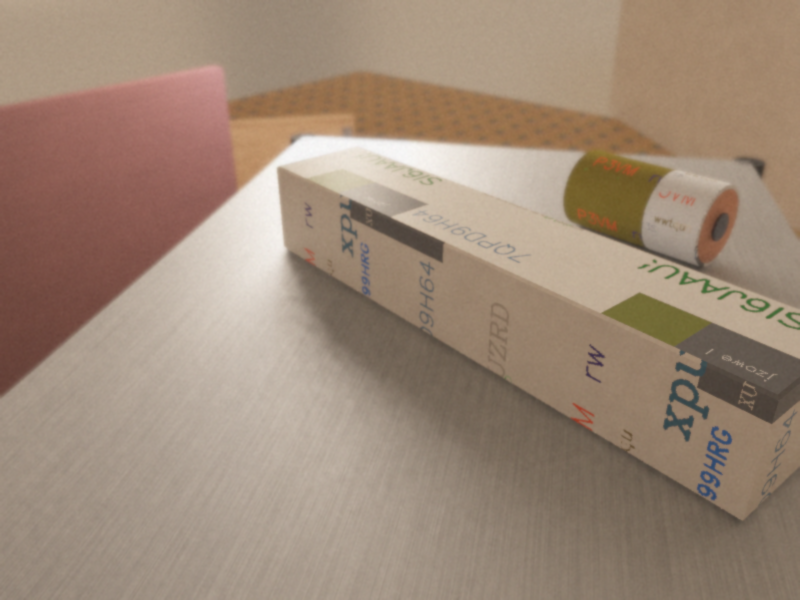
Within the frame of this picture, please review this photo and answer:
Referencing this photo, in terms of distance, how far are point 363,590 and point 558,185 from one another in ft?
0.85

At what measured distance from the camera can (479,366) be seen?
227 millimetres

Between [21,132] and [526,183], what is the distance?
0.62 meters

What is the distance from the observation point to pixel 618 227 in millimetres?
295

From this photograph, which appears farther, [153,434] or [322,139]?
[322,139]

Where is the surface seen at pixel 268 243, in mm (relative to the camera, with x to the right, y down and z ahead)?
(-56, -24, 310)

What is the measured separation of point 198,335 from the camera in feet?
0.80

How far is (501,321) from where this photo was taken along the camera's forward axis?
0.696 feet

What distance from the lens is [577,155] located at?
1.344ft

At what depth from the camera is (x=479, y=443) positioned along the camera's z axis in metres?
0.20

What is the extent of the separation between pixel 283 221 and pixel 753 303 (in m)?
0.18

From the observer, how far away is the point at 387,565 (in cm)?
16.0

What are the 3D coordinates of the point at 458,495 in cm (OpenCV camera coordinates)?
(1.4, 4.8, 17.8)

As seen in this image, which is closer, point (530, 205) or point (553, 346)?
point (553, 346)

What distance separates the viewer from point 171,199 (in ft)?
3.03

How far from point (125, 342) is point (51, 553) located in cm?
9.0

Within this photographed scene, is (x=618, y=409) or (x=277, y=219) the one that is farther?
(x=277, y=219)
